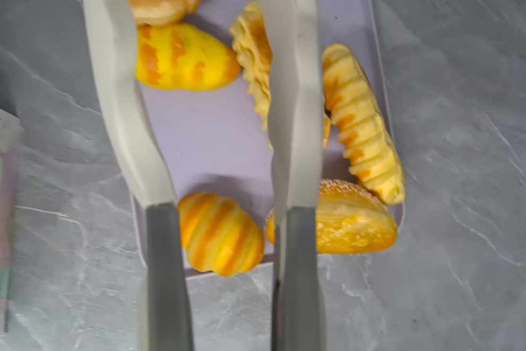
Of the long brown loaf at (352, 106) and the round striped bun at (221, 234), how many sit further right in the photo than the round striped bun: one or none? one
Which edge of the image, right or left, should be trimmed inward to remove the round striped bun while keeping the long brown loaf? left
